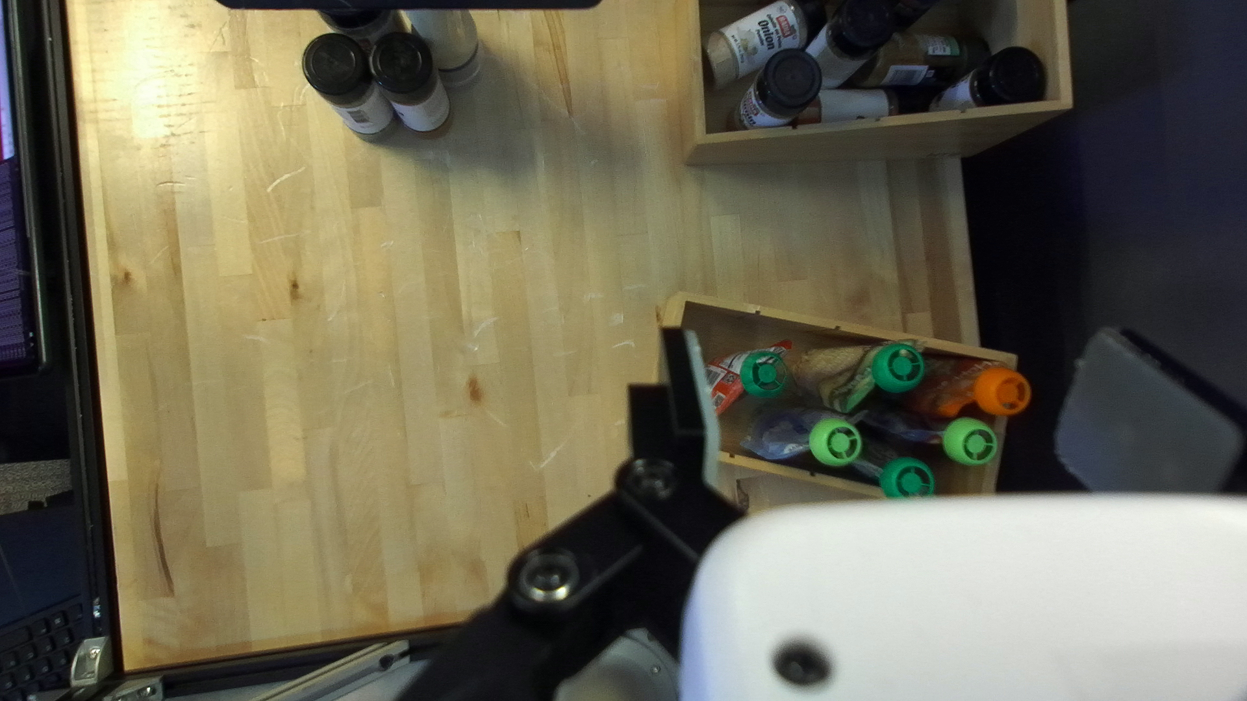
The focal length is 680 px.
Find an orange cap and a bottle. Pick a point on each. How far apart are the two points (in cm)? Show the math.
Orange cap: pixel (1002, 388), depth ~ 45.0 cm
Bottle: pixel (335, 61), depth ~ 48.0 cm
Offset in the image plane ~ 50.7 cm
Depth offset = 48.0 - 45.0 = 3.0 cm
Straight-line distance = sqrt(offset in the image plane**2 + depth offset**2) = sqrt(50.7**2 + 3.0**2) = 50.8 cm
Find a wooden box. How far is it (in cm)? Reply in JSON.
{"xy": [738, 327], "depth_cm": 60.6}
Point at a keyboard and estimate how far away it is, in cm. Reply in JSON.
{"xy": [41, 641], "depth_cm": 55.6}
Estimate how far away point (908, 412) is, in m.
0.541
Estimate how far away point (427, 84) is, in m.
0.488
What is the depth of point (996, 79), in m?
0.516
